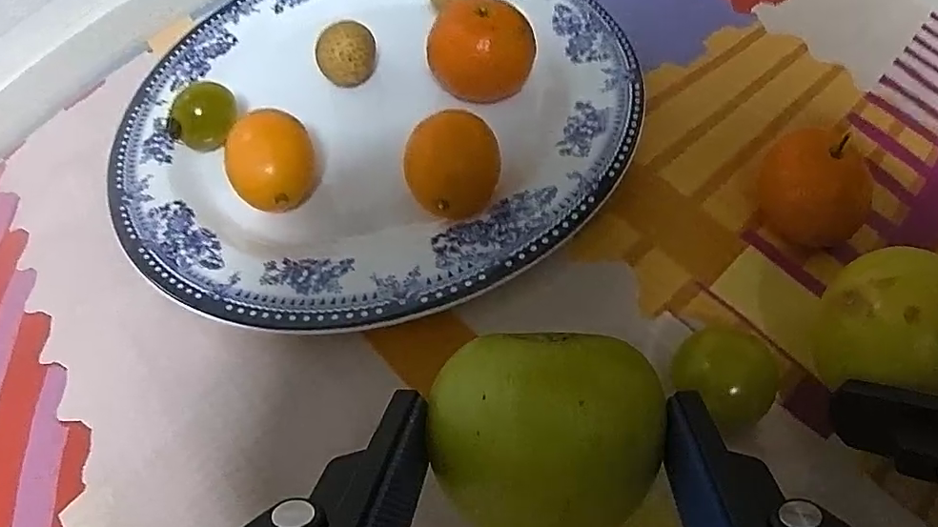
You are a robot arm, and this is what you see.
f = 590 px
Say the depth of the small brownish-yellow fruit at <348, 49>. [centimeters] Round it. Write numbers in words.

Twenty-one centimetres

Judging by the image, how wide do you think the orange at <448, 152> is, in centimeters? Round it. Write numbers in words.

Three centimetres

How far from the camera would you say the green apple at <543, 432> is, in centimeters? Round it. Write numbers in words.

Ten centimetres

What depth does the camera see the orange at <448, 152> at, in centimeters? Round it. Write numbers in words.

Eighteen centimetres

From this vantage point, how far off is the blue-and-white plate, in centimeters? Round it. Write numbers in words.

Eighteen centimetres

